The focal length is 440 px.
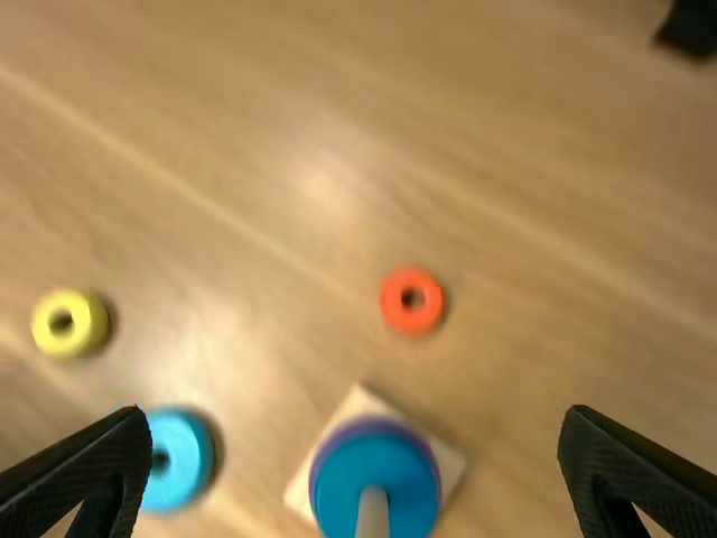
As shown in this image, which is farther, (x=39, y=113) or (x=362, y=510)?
(x=39, y=113)

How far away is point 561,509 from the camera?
274 millimetres

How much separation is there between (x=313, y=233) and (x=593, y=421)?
256 millimetres

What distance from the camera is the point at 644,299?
11.75 inches

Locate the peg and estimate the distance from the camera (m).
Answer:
[372, 512], 0.198 m

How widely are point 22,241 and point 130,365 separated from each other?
0.13 m

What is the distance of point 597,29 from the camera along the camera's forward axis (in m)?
0.34

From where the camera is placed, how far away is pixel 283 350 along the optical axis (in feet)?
1.00

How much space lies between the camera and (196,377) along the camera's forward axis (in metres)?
0.30

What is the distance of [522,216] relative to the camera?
31.5cm

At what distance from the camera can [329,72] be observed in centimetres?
34.8

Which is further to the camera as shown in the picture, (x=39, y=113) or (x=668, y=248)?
(x=39, y=113)

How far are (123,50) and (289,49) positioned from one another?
141 mm

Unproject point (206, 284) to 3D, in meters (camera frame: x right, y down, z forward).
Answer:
(-0.105, 0.009, 0.316)

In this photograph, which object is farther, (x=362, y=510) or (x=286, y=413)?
(x=286, y=413)

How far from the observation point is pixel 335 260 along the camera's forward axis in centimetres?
31.5

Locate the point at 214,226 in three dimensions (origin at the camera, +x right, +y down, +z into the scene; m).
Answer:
(-0.102, -0.033, 0.325)

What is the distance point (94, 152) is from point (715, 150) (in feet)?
1.56
